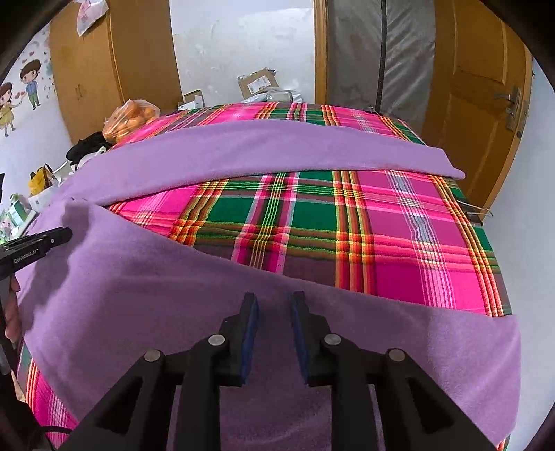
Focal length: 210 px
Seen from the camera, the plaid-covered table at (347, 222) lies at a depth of 6.9 in.
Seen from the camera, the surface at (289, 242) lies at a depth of 6.4 in.
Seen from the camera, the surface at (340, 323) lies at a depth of 4.5 in.
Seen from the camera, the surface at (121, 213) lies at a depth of 8.1 in.
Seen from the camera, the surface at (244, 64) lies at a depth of 38.6 in.
